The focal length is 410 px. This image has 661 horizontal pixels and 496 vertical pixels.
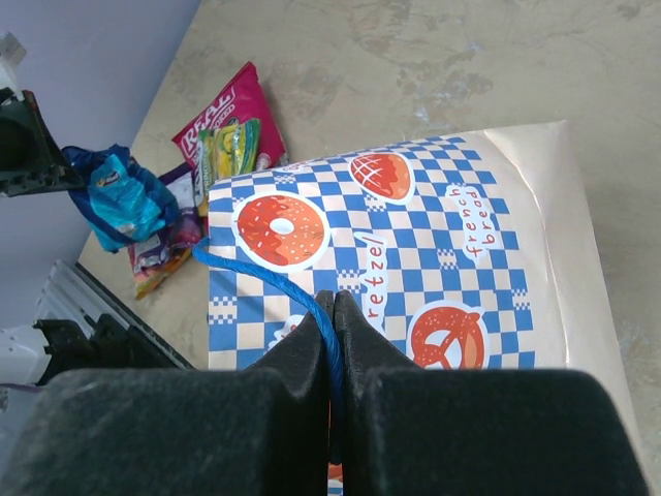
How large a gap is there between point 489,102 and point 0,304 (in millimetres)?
898

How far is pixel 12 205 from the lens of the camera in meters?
0.690

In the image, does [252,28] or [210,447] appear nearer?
[210,447]

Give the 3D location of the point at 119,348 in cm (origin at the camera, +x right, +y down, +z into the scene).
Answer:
(-34.5, 15.1, 63.6)

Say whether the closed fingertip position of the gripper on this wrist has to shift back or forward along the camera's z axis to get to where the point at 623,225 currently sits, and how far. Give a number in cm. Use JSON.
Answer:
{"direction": "forward", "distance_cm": 25.0}

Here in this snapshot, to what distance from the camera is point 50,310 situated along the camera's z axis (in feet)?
2.586

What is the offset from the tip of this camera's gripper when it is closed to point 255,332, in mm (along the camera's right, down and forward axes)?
(-34, 18, 26)

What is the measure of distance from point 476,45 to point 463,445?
1.877 feet

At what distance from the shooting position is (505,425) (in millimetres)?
31

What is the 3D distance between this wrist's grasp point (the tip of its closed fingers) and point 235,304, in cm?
5.2

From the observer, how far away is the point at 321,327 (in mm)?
104

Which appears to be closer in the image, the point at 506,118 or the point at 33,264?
the point at 506,118

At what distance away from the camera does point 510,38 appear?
1.596 feet

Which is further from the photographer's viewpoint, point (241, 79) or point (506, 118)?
point (241, 79)

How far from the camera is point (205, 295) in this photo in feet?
2.056

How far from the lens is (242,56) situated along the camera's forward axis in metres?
0.691

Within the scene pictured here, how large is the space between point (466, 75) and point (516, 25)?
8.1 centimetres

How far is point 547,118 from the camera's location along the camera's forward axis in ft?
1.478

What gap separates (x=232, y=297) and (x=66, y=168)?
0.406 meters

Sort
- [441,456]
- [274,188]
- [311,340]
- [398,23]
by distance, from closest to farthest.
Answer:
[441,456]
[311,340]
[274,188]
[398,23]

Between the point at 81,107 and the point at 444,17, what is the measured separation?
626 mm

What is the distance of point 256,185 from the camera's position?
213 mm

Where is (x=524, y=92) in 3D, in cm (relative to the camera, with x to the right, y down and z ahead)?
(21.7, -18.7, 46.8)

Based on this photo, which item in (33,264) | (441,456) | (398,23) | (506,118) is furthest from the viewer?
(33,264)

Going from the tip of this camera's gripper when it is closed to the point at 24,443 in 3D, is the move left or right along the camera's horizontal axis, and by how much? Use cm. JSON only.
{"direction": "left", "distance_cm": 2.3}

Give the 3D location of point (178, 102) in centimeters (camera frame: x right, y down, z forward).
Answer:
(-29.4, -27.8, 74.4)

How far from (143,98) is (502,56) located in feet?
2.149
